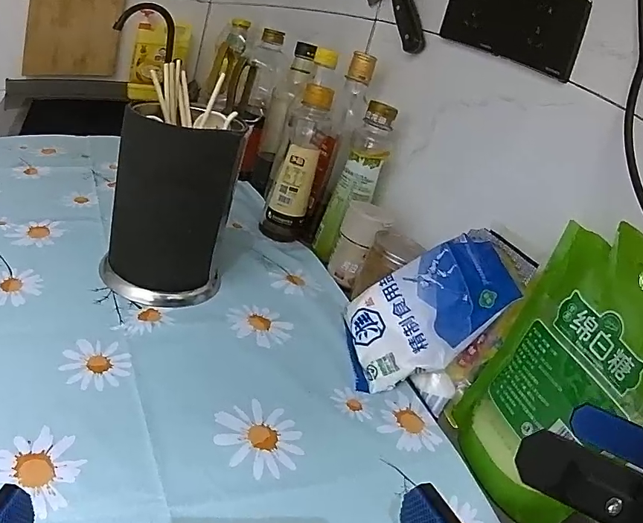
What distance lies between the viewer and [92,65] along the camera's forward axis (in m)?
1.070

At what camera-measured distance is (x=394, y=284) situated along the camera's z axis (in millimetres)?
429

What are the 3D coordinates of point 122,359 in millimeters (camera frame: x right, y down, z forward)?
(-149, 71, 316)

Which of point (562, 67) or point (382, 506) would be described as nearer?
point (382, 506)

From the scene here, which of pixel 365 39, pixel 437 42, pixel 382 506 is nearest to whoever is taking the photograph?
pixel 382 506

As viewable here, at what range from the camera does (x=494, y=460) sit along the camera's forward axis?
329 millimetres

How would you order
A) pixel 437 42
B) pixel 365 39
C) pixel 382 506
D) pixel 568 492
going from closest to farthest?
1. pixel 568 492
2. pixel 382 506
3. pixel 437 42
4. pixel 365 39

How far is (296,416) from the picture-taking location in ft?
1.081

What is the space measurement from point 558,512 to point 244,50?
0.790 meters

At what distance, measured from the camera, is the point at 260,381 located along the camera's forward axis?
0.349 metres

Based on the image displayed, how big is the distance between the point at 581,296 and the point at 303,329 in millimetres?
252

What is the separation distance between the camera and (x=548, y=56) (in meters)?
0.361

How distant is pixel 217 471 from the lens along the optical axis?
0.262m

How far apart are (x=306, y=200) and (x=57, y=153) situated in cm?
42.7

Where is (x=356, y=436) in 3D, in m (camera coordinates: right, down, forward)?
(0.029, 0.131, 0.333)

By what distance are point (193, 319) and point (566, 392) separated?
1.028 ft

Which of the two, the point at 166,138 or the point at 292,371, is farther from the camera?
the point at 292,371

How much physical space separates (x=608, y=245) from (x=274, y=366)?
11.25 inches

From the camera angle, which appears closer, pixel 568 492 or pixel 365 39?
pixel 568 492

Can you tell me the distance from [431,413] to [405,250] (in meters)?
0.161

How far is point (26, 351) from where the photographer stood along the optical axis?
0.287m

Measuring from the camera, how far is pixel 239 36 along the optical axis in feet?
2.470

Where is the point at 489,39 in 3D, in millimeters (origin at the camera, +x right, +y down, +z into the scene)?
(180, -233, 415)
